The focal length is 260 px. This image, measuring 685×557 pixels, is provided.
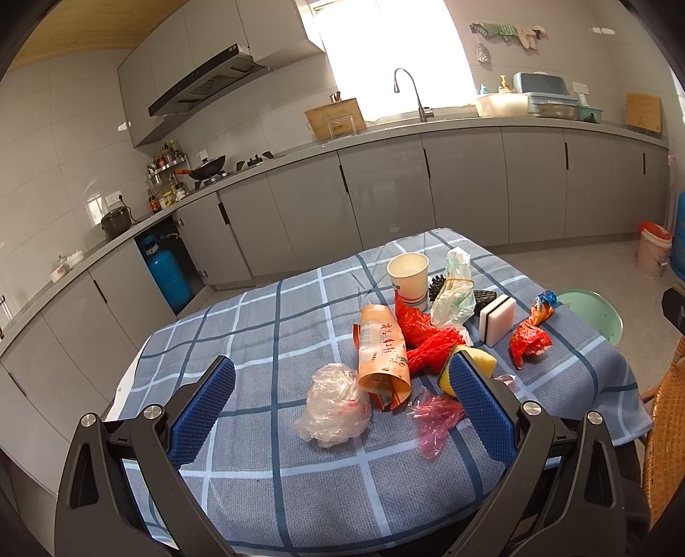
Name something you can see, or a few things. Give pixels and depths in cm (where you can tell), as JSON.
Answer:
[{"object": "pink wrapper", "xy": [436, 418], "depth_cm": 24.7}, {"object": "red foil wrapper", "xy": [528, 340], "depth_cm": 25.9}, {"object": "blue checked tablecloth", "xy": [274, 325], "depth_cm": 51.3}, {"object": "paper cup", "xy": [407, 274]}, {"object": "white sponge", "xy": [496, 319], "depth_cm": 30.2}, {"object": "orange snack packet", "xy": [382, 349], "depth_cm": 32.6}]

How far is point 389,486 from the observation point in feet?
0.68

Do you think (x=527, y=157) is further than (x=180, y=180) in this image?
No

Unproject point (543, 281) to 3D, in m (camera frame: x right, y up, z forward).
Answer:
(1.019, -0.003, 1.032)

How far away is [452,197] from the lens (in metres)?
1.22

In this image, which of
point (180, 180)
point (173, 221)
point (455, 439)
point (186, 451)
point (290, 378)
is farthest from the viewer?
point (180, 180)

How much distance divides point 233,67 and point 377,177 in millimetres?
1303

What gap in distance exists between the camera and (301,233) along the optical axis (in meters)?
1.54

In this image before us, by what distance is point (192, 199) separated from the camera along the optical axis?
1.54 metres

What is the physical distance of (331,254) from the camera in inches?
61.90

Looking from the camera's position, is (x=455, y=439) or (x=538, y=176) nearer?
(x=455, y=439)

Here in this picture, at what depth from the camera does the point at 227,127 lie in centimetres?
176.3

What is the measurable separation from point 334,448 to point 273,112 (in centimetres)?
206.5

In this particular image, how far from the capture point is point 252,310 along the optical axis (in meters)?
0.58

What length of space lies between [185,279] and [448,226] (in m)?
1.91

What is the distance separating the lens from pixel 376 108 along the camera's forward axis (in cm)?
150.9

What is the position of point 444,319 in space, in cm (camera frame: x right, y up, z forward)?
(14.6, -5.4, 34.6)

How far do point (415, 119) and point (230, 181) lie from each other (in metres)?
1.24
